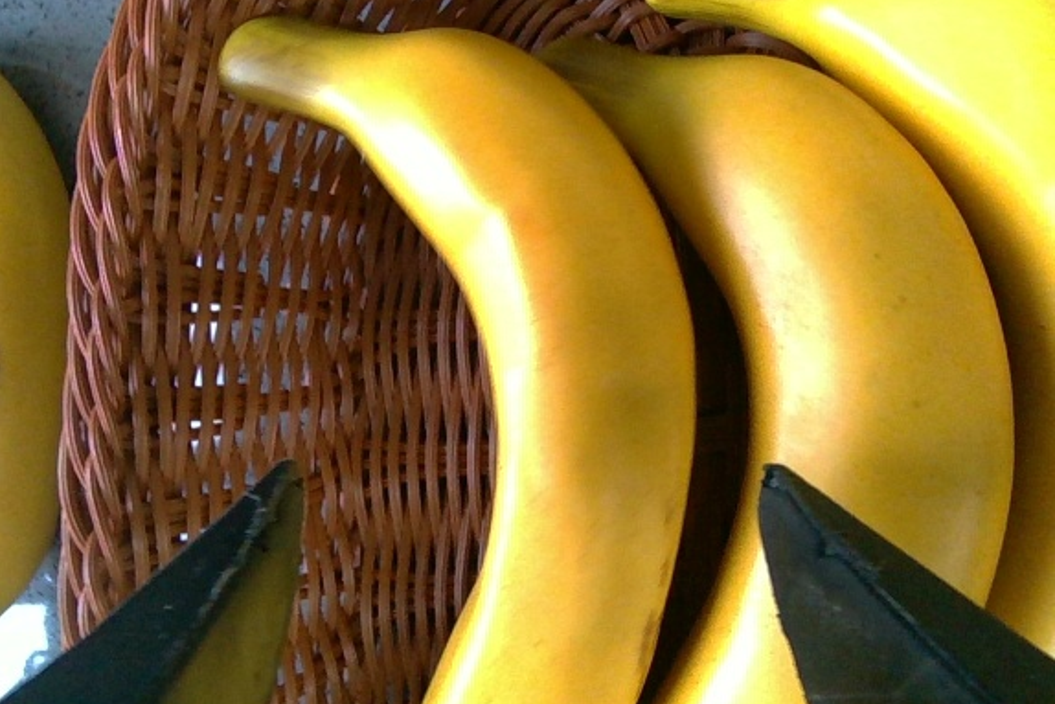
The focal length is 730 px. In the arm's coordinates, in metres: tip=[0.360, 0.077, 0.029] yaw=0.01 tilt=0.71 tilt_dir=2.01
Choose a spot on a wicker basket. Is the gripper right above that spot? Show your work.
Wicker basket: at (269, 317)
Where the gripper would land: (547, 476)
Offset right in the picture ≈ -0.074 m
Offset up in the picture ≈ 0.030 m
Picture right, in the arm's axes = (cos(yaw), sin(yaw)) = (cos(0.01), sin(0.01)) = (1.000, 0.010)
Picture up, in the arm's axes = (-sin(yaw), cos(yaw)) = (-0.010, 1.000)
Move = offset right · picture right + offset up · picture up = -0.074 · (1.000, 0.010) + 0.030 · (-0.010, 1.000) = (-0.074, 0.029) m
Goal = tip + move = (0.360, 0.077) + (-0.074, 0.029) = (0.286, 0.106) m
Distance to move = √((-0.074)² + 0.029²) = 0.079 m
Lined up (within 0.02 m)? 0.079 ≥ 0.02, so no
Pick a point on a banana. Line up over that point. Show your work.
Banana: at (493, 155)
Where the gripper would land: (547, 476)
Offset right in the picture ≈ -0.008 m
Offset up in the picture ≈ 0.050 m
Picture right, in the arm's axes = (cos(yaw), sin(yaw)) = (cos(0.01), sin(0.01)) = (1.000, 0.010)
Picture up, in the arm's axes = (-sin(yaw), cos(yaw)) = (-0.010, 1.000)
Move = offset right · picture right + offset up · picture up = -0.008 · (1.000, 0.010) + 0.050 · (-0.010, 1.000) = (-0.009, 0.050) m
Goal = tip + move = (0.360, 0.077) + (-0.009, 0.050) = (0.351, 0.127) m
Distance to move = √((-0.009)² + 0.050²) = 0.051 m
Lined up before the move (within 0.02 m)? 0.051 ≥ 0.02, so no
